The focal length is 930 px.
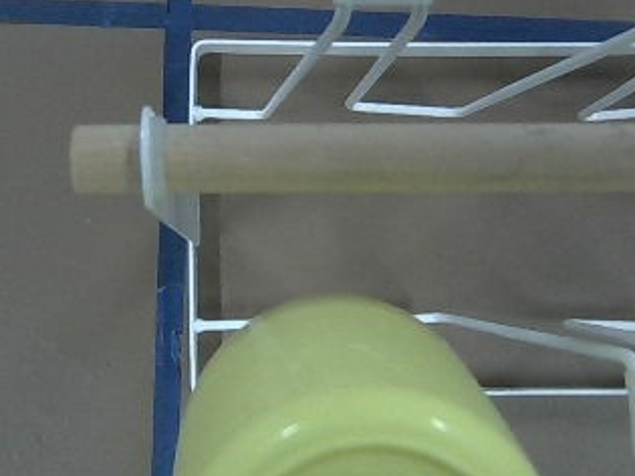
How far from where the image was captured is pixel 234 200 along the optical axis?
35.0 cm

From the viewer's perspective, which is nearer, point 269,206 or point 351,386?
point 351,386

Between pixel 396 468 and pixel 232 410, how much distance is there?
2.8 cm

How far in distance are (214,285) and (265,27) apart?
0.100 m

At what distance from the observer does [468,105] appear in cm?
33.1

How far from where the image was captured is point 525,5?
360 mm

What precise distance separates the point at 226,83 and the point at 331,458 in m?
0.239

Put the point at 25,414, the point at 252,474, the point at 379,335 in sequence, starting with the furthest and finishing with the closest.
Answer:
the point at 25,414 > the point at 379,335 > the point at 252,474

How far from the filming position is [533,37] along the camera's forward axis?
14.15 inches

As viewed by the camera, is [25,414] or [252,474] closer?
[252,474]

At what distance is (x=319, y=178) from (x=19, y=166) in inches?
8.03

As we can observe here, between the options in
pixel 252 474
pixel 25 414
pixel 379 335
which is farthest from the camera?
pixel 25 414

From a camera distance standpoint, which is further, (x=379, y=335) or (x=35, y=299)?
(x=35, y=299)

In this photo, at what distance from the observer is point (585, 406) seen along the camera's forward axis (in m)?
0.352

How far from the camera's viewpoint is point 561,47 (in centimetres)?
35.7

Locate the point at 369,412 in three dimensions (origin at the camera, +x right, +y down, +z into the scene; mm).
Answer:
(7, 25, 133)

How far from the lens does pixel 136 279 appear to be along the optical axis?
0.346 m

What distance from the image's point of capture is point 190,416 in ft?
0.553

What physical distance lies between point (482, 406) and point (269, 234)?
206 millimetres

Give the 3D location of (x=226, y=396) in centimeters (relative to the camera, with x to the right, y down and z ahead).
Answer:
(-1.5, 2.6, 15.6)

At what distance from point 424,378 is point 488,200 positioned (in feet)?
0.710

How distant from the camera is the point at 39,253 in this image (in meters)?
0.345

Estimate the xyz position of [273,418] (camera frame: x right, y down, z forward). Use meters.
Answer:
(-0.006, 0.026, 0.134)
